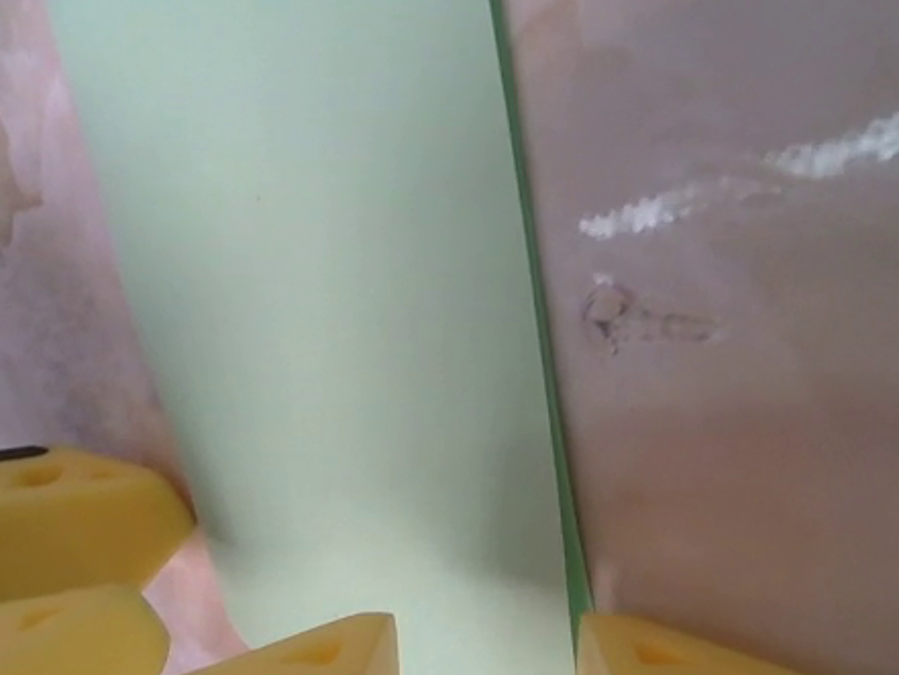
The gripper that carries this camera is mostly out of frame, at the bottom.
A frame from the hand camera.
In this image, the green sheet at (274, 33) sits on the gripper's left.
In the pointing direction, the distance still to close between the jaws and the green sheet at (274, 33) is 3.8 centimeters.
